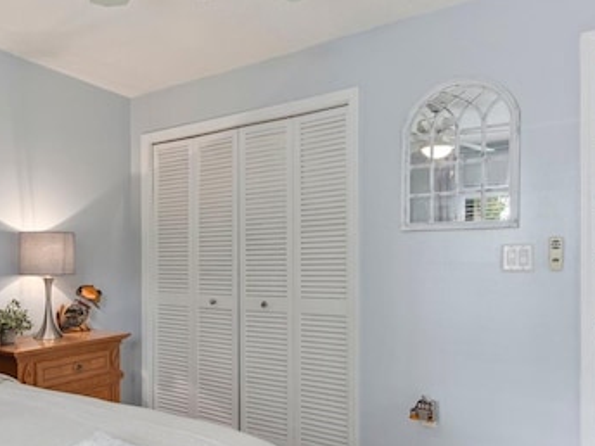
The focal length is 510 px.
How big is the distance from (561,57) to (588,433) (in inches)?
61.1

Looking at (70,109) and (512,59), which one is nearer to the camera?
(512,59)

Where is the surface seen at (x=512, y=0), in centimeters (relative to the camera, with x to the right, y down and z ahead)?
(92, -97, 247)

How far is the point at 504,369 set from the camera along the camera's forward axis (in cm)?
239

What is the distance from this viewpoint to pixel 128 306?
135 inches

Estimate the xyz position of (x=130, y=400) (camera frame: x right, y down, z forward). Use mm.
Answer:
(-1189, 1259, 3455)

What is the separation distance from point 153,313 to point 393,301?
67.3 inches

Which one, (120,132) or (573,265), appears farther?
(120,132)

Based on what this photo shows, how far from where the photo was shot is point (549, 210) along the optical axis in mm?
2349

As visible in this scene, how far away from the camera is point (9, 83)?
8.96 ft

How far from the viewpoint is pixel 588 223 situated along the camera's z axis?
7.45 ft

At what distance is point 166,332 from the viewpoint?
3.40 m

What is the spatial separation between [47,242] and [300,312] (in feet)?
4.73

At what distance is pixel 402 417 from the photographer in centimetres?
258

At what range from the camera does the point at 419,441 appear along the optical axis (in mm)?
2535

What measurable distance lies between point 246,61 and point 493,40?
1330mm

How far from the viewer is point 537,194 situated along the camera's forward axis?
7.80ft

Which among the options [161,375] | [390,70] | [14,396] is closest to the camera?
[14,396]

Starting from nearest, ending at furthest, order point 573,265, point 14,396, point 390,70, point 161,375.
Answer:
point 14,396 → point 573,265 → point 390,70 → point 161,375

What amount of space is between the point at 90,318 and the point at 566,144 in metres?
2.74

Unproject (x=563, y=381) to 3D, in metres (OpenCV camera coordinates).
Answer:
(1.09, 0.67, 2.27)

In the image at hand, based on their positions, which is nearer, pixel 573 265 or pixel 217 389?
pixel 573 265

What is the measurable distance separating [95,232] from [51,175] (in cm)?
48
